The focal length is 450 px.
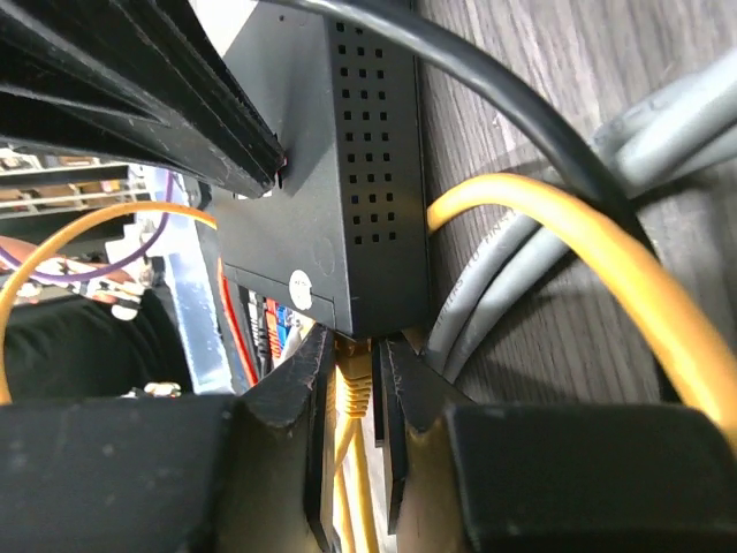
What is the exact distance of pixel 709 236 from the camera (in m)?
0.07

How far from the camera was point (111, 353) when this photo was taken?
84.4 centimetres

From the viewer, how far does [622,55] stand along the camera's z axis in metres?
0.07

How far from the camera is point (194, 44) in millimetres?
103

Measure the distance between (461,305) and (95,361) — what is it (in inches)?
35.39

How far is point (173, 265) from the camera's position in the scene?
2.300 ft

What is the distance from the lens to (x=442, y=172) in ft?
0.38

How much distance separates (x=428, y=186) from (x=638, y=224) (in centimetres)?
6.0

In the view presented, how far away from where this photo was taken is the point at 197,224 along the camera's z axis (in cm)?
43.6

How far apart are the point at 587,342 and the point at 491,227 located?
0.03 meters

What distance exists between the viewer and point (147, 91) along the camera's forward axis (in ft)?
0.31

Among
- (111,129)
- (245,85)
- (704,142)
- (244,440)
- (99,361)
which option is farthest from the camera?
(99,361)

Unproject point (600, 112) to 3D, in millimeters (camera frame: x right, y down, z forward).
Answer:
(40, -28, 78)

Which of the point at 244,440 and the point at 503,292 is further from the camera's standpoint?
the point at 503,292

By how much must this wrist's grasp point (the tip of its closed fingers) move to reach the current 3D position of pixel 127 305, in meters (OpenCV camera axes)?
(-0.454, 0.038, 0.693)

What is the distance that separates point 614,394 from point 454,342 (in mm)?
40

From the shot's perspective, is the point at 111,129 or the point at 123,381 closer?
the point at 111,129

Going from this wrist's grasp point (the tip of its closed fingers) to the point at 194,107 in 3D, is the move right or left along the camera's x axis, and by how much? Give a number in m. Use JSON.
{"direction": "left", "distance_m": 0.039}

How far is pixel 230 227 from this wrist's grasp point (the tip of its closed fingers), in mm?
94

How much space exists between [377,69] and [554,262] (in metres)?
0.06

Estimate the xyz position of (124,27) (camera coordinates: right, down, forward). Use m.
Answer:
(-0.049, -0.050, 0.089)

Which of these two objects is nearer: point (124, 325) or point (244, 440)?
point (244, 440)

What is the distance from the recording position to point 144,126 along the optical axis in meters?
0.11

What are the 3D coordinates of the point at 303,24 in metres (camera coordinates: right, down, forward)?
(-0.017, -0.064, 0.114)

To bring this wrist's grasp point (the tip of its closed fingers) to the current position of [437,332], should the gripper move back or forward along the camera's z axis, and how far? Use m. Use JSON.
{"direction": "back", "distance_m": 0.033}

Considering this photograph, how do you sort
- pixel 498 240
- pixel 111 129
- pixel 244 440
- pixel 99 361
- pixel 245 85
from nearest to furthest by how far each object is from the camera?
1. pixel 244 440
2. pixel 498 240
3. pixel 111 129
4. pixel 245 85
5. pixel 99 361

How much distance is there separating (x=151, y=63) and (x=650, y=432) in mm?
107
